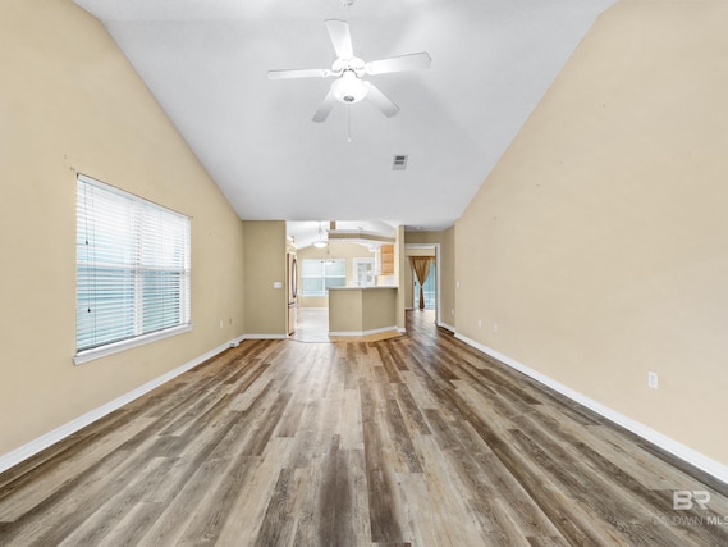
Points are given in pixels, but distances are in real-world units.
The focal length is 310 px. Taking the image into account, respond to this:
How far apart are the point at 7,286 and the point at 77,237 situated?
0.67 m

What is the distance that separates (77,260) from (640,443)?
4.52 meters

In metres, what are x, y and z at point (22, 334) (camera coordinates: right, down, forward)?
(-2.31, 0.42, 1.99)

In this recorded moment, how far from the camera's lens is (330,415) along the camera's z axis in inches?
108

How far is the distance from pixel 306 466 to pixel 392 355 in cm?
308

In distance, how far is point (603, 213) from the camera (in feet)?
9.27

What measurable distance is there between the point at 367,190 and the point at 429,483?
4.29 metres

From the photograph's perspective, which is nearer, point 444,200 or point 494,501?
point 494,501

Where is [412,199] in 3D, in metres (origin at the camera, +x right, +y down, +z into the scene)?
(0.83, -1.30, 5.54)

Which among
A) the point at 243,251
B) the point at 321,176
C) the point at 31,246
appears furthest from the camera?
the point at 243,251

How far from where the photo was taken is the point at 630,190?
257cm

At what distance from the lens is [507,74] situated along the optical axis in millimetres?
3336

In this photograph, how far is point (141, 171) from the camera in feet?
10.4

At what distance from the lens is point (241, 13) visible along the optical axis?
2.62 metres

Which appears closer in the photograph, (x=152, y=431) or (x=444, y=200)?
(x=152, y=431)

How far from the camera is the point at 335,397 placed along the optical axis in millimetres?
3150

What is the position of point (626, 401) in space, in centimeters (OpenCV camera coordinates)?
(208, 102, 260)

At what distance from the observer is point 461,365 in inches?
171

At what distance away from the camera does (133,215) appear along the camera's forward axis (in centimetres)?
312

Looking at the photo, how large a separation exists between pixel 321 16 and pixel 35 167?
98.8 inches

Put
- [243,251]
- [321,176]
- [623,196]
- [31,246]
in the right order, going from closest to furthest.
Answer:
[31,246] → [623,196] → [321,176] → [243,251]

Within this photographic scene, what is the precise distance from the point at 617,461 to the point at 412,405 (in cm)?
146

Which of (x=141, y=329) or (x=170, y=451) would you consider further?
(x=141, y=329)
